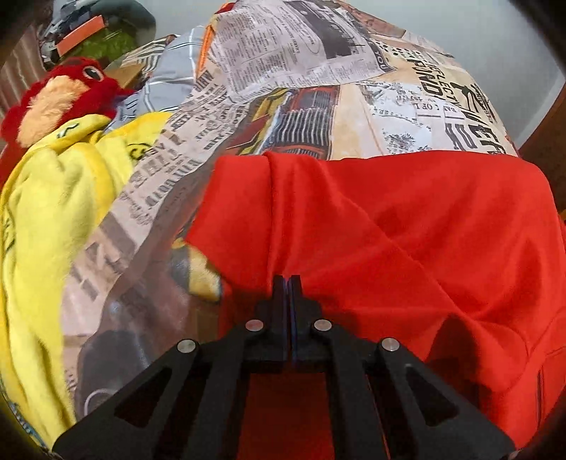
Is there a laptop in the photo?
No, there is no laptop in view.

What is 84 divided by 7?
84 divided by 7 is 12.

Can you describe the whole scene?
A dark gripper reaches in from the bottom of the photo toward a bright red cloth. The cloth lies on a fabric printed with newspaper-style text and pictures. On the left are a fuzzy yellow fabric and a red plush toy, with more items piled behind them.

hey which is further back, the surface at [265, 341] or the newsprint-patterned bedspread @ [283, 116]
The newsprint-patterned bedspread @ [283, 116]

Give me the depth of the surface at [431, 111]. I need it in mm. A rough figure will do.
178 millimetres

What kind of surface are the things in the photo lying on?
They are lying on a soft, fabric-covered surface that looks like a bed.

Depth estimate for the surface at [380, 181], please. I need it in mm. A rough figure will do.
131 millimetres

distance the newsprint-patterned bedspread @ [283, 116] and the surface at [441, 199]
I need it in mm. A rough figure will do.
169 millimetres

